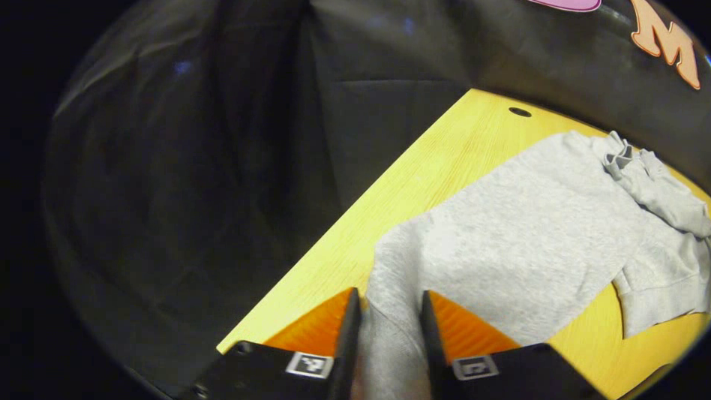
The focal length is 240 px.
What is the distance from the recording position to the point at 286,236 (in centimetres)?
64.6

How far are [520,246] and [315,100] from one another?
0.601m

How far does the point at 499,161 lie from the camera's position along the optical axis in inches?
10.47

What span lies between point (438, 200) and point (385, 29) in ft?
1.707

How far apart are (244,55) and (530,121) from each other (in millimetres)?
571

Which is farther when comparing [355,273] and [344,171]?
[344,171]

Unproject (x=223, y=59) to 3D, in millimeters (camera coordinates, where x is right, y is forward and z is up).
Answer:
(-230, 285, 253)

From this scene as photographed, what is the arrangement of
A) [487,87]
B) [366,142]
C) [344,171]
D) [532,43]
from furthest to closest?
[344,171] > [366,142] > [487,87] > [532,43]

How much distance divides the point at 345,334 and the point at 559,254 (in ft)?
0.576

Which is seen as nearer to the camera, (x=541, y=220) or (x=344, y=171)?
(x=541, y=220)

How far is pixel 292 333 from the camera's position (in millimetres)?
88

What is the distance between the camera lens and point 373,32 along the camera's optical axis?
1.484 ft

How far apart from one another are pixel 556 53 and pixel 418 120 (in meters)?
0.439

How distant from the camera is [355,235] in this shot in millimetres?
195

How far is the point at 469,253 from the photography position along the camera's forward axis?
155 millimetres

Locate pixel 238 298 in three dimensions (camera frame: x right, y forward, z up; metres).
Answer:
(-0.303, 0.508, -0.275)

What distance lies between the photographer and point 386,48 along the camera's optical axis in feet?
1.577

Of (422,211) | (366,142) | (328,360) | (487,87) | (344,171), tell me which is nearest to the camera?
(328,360)

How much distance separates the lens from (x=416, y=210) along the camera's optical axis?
21.1 cm

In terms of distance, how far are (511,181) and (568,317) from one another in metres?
0.169

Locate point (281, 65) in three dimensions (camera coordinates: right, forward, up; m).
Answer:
(-0.170, 0.420, 0.318)

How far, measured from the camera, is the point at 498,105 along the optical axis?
1.430ft

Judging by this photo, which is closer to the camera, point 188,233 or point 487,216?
point 487,216
